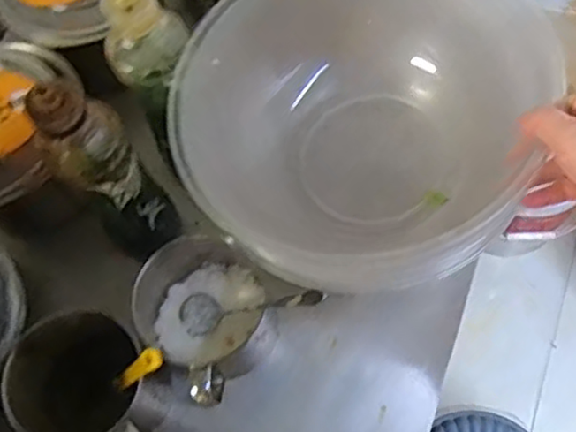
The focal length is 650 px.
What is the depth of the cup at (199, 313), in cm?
58.5
